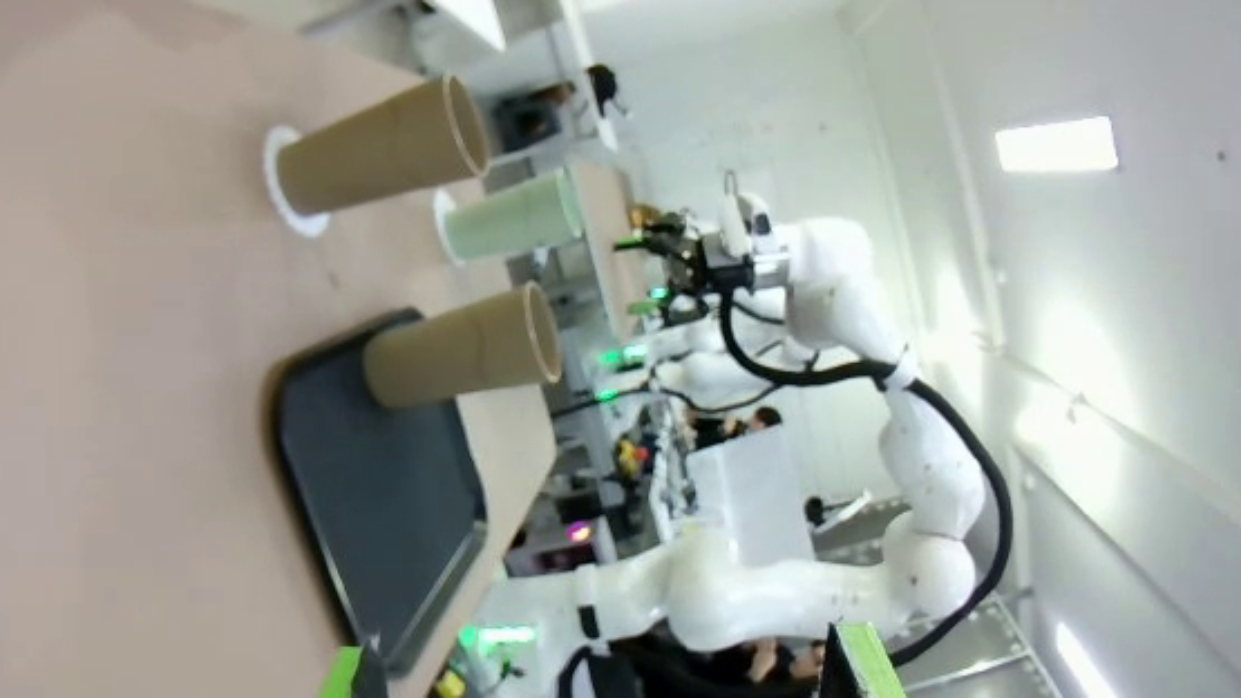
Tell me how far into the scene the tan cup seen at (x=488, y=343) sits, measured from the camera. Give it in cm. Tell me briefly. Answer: Maybe 66.4 cm.
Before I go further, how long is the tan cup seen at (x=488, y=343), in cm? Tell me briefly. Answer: Around 17.0 cm, longest side.
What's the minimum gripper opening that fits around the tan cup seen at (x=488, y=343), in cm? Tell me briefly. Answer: The tan cup seen at (x=488, y=343): about 6.9 cm.
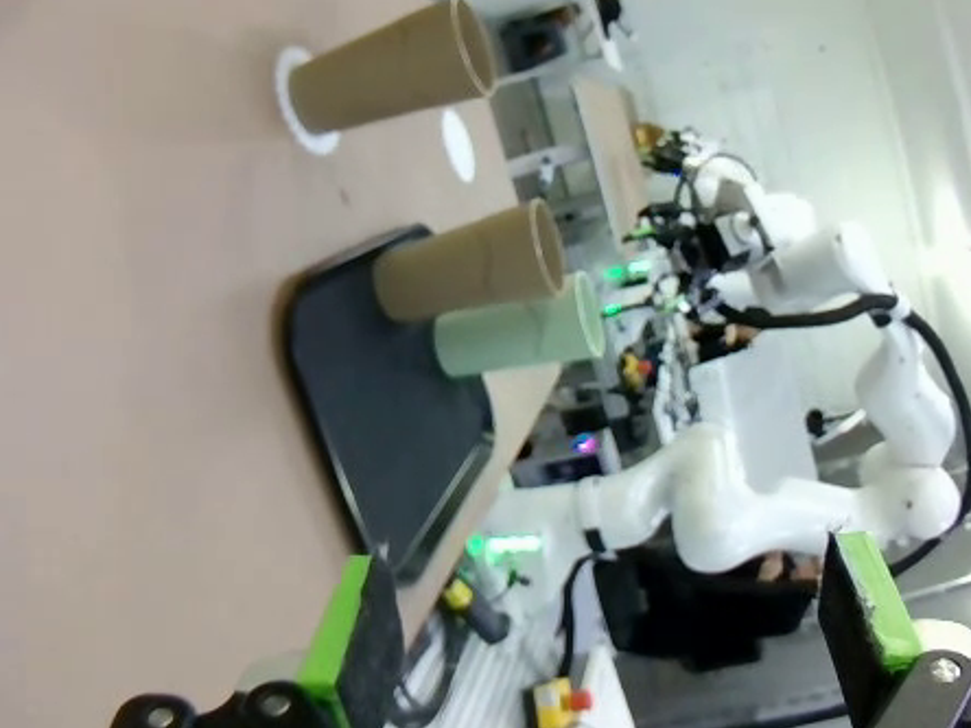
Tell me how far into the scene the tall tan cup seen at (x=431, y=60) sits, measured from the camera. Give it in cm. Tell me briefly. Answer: Maybe 59.0 cm.
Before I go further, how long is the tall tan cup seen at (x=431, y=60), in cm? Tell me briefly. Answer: Around 17.1 cm, longest side.
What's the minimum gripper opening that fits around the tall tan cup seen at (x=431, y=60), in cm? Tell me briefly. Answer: The tall tan cup seen at (x=431, y=60): about 6.9 cm.
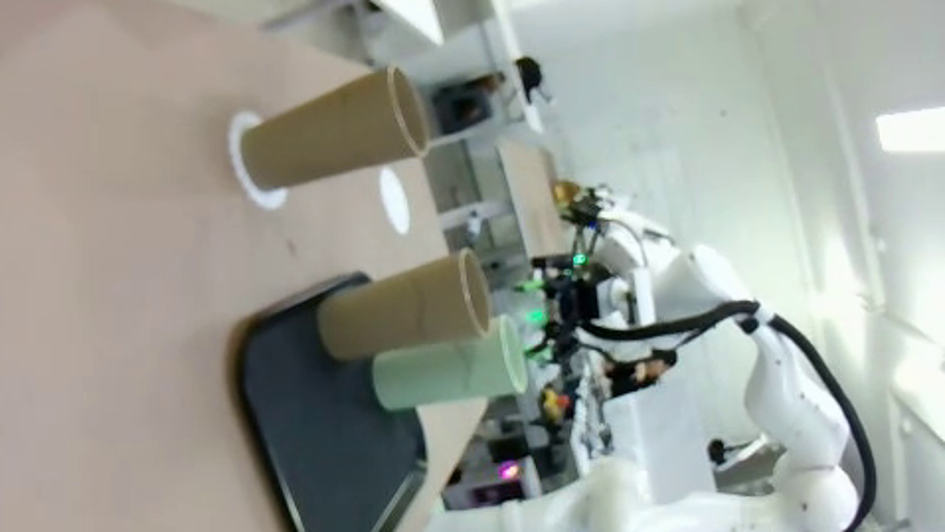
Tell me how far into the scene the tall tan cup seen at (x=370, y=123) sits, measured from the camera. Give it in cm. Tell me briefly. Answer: Maybe 59.0 cm.
